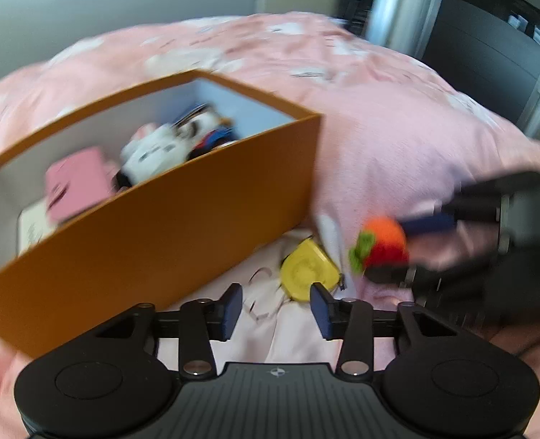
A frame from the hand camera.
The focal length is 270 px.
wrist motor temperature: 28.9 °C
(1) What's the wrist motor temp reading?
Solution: 28.9 °C
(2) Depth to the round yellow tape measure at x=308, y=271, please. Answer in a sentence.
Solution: The estimated depth of the round yellow tape measure at x=308, y=271 from the camera is 24.8 cm.
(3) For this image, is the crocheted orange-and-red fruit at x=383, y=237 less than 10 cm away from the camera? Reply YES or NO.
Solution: NO
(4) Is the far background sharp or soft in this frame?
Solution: The far background looks soft and blurry.
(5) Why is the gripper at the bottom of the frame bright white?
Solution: It isn't white; that gripper is black.
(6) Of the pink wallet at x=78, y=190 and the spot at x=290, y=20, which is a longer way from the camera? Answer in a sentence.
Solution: Comparing the pink wallet at x=78, y=190 with the spot at x=290, y=20, the object at greater depth is the spot at x=290, y=20.
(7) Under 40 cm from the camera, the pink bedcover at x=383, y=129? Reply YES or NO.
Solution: YES
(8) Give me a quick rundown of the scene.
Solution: An open cardboard box with soft-looking items in it sits on pale pink fabric. Beside it is a small yellow object, and a dark gripper on the right is by an orange-red item with some green on it. Another black gripper shows along the bottom edge.
